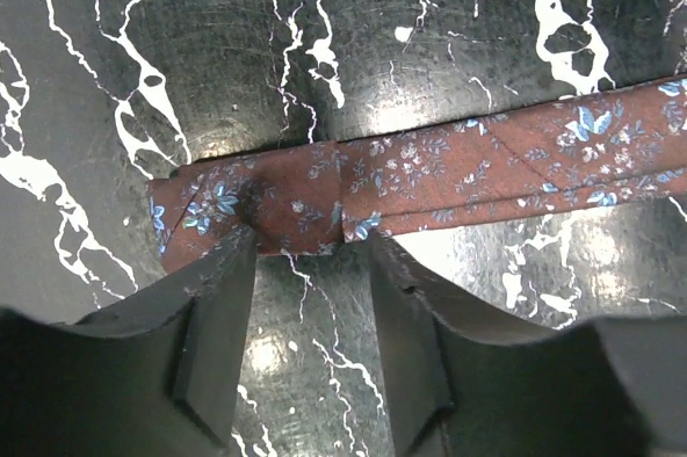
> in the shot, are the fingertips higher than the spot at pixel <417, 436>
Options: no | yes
yes
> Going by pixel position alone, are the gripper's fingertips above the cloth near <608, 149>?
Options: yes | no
no
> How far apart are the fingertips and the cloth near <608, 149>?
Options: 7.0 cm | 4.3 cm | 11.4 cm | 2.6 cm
11.4 cm
